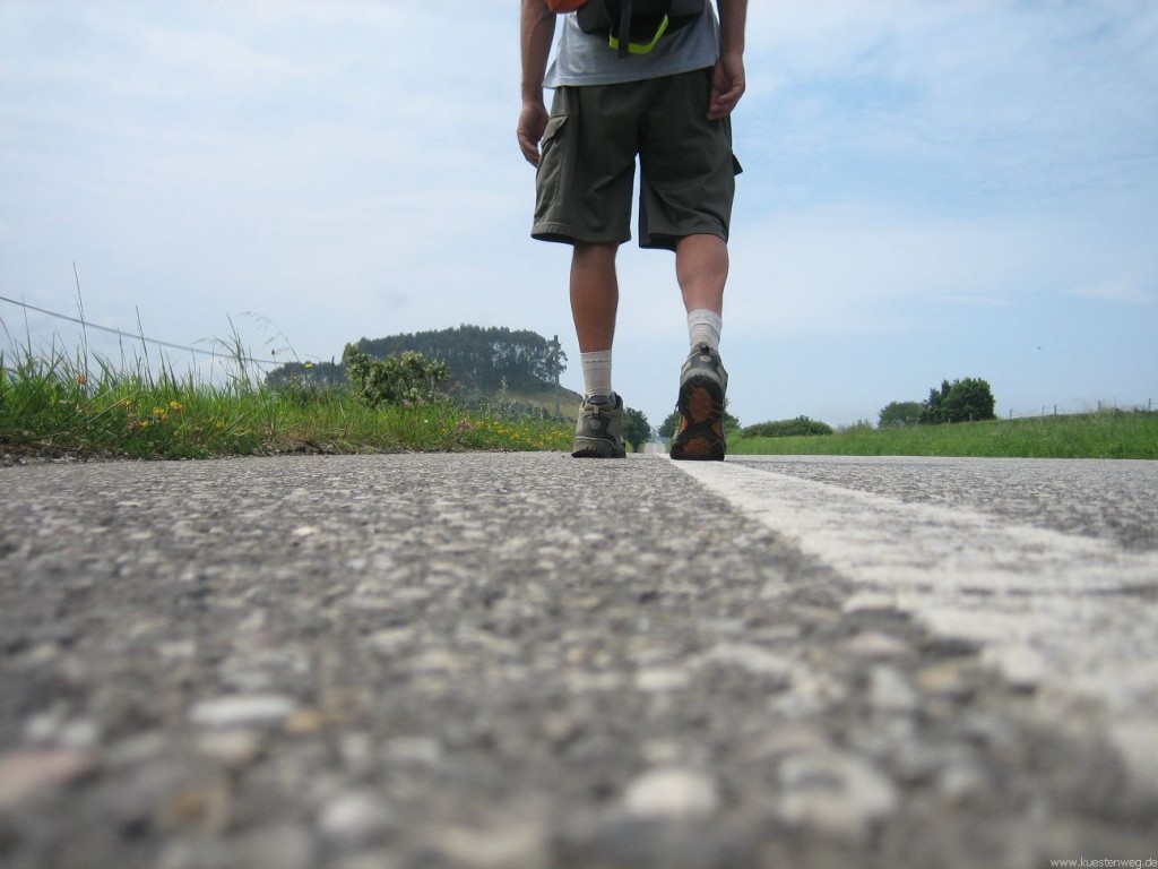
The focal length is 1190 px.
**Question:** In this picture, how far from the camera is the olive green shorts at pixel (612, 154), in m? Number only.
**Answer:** 2.639

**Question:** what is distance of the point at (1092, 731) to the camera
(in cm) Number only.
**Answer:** 101.9

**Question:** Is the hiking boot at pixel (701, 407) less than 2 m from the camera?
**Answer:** no

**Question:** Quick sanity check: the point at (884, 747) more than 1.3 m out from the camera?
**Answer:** no

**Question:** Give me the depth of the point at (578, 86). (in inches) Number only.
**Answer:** 102.9

